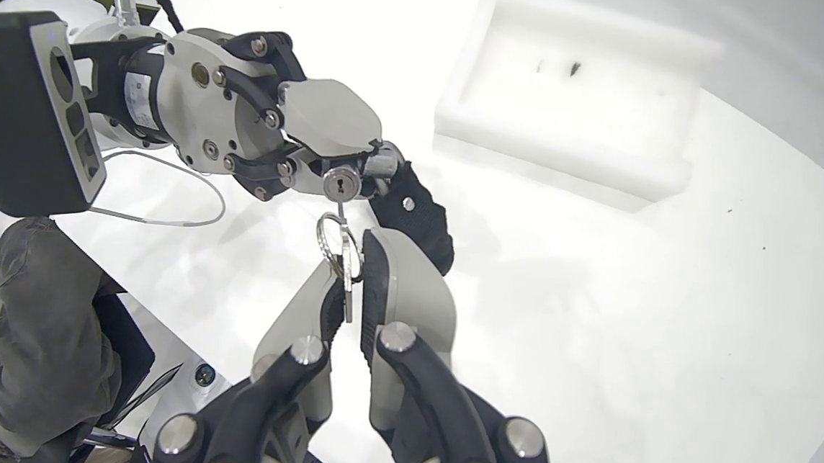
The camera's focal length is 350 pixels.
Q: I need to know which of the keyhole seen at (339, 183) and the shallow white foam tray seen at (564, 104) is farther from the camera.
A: the shallow white foam tray
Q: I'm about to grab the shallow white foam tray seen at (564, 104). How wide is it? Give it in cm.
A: 16.7 cm
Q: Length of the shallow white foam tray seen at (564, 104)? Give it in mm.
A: 256 mm
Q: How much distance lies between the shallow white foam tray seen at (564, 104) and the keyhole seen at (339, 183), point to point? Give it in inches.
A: 12.7 in
